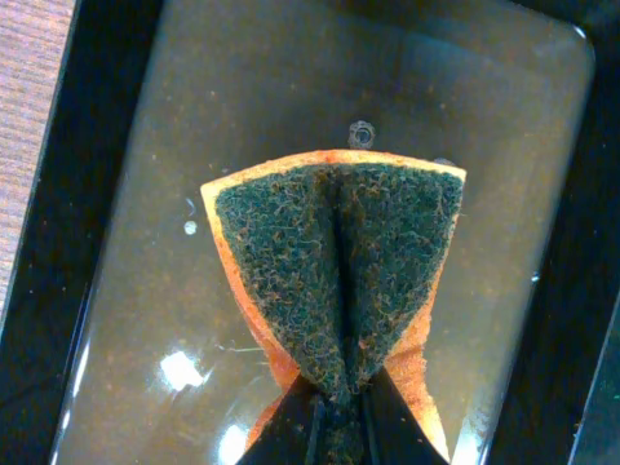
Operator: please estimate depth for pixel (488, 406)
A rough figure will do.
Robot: 18 cm
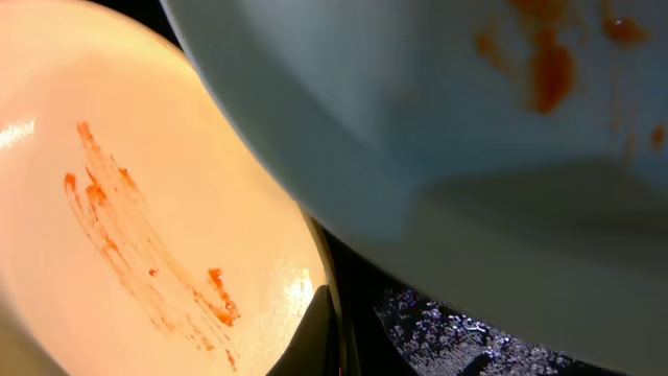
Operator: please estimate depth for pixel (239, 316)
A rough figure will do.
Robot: 11 cm
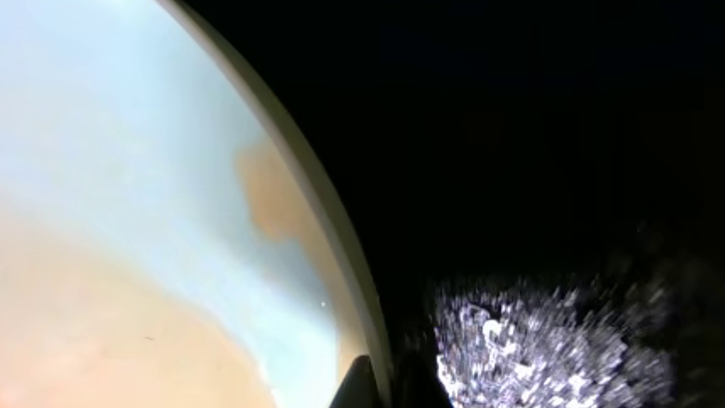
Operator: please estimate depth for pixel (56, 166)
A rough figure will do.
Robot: 13 cm
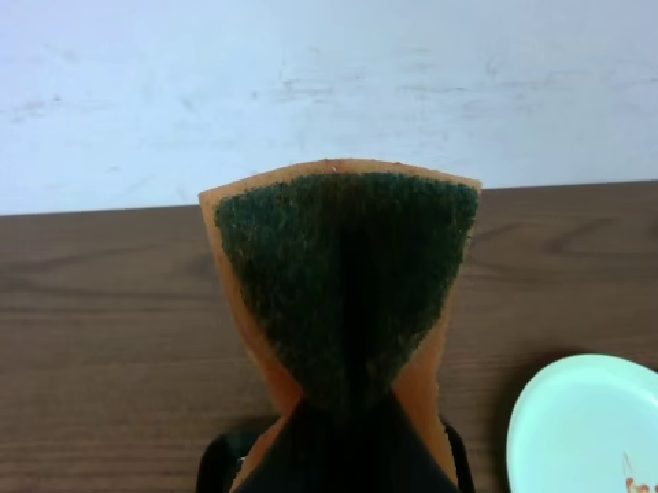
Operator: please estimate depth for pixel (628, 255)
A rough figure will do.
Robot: 47 cm
